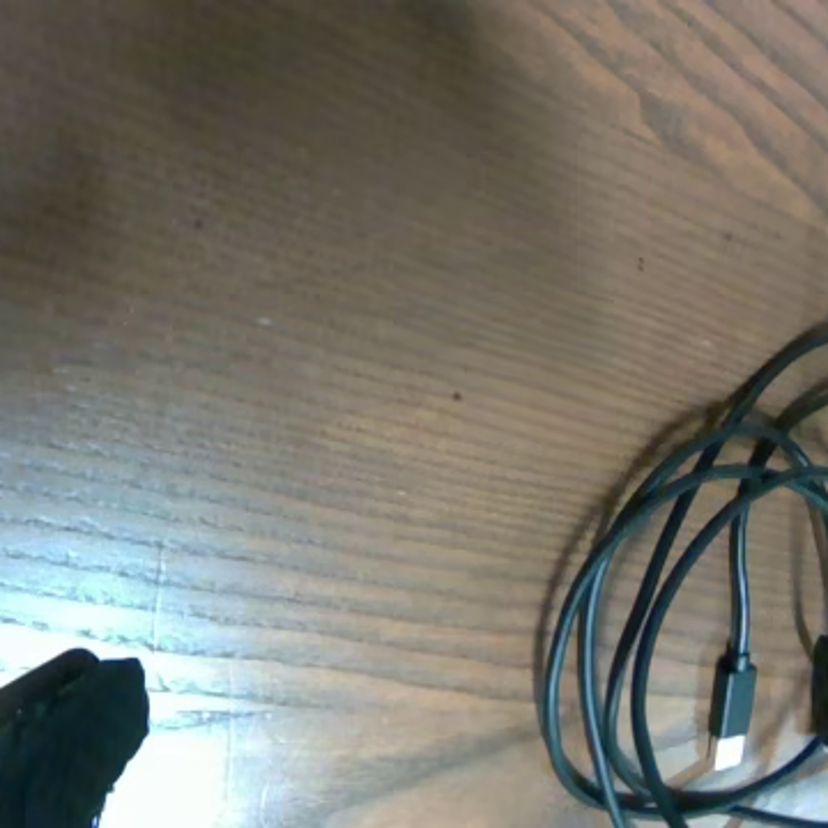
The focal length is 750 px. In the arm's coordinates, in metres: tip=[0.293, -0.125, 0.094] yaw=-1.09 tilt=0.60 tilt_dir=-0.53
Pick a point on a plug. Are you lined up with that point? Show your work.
Plug: at (734, 686)
Spot straight below the gripper: (257, 494)
Gap right in the picture ≈ 0.166 m
Gap up in the picture ≈ -0.090 m
Picture right, in the arm's axes = (cos(yaw), sin(yaw)) = (cos(-1.09), sin(-1.09)) = (0.462, -0.887)
Picture up, in the arm's axes = (-sin(yaw), cos(yaw)) = (0.887, 0.462)
Move = gap right × picture right + gap up × picture up = 0.166 × (0.462, -0.887) + (-0.090) × (0.887, 0.462) = (-0.003, -0.189) m
New position = tip + move = (0.293, -0.125) + (-0.003, -0.189) = (0.290, -0.314) m
Length of the move = √((-0.003)² + (-0.189)²) = 0.189 m
Lined up (within 0.02 m)? 0.189 ≥ 0.02, so no
